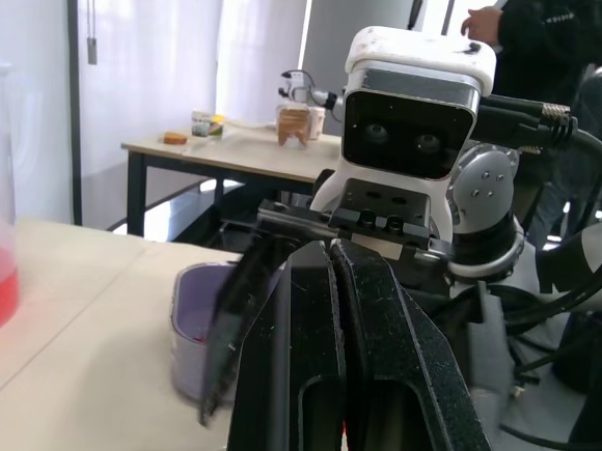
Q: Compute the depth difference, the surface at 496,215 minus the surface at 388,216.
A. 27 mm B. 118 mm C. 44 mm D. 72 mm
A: B. 118 mm
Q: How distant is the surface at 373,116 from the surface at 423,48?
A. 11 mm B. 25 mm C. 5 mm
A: B. 25 mm
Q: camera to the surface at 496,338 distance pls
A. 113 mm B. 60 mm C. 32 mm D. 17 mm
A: A. 113 mm
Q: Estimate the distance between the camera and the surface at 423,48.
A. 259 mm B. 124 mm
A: B. 124 mm
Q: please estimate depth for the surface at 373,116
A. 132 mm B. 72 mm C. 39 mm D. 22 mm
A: A. 132 mm
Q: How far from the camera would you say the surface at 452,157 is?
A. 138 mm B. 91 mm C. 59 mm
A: A. 138 mm
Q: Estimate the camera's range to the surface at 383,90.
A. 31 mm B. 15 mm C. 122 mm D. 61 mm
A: C. 122 mm
